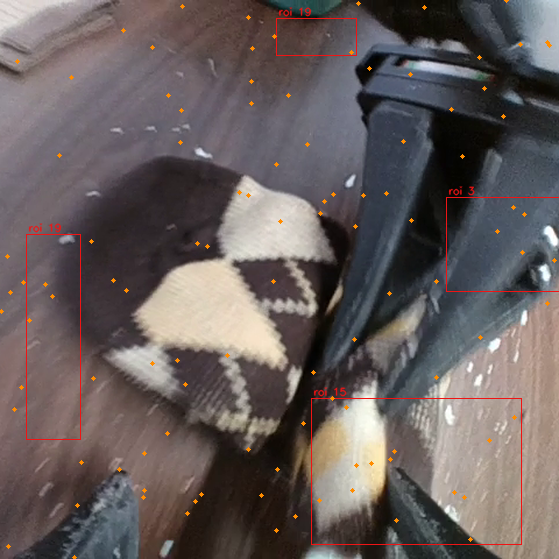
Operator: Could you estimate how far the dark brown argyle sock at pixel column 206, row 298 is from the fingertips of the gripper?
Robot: 5.4 cm.
